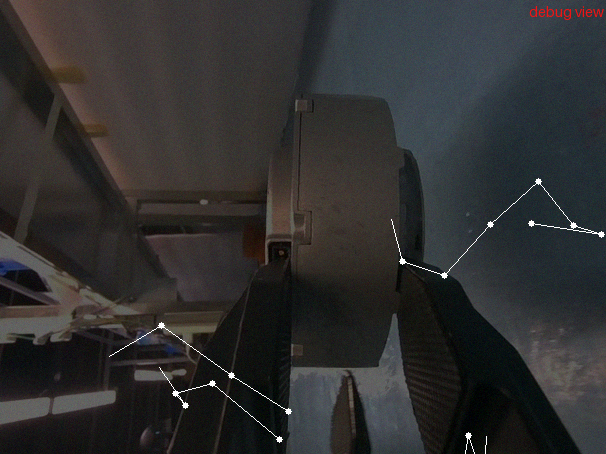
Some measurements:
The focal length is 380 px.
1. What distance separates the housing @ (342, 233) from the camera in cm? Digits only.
8.8
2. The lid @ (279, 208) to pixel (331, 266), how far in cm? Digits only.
2.1
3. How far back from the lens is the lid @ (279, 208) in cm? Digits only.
9.8
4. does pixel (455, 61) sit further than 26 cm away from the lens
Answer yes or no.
No.
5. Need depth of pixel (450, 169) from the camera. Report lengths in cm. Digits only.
20.8
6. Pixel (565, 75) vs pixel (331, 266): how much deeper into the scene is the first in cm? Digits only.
4.8
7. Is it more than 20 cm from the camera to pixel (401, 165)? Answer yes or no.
No.
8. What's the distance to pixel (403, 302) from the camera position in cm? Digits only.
8.7
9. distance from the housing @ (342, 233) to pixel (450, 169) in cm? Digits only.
14.5
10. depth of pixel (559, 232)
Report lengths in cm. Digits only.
13.5
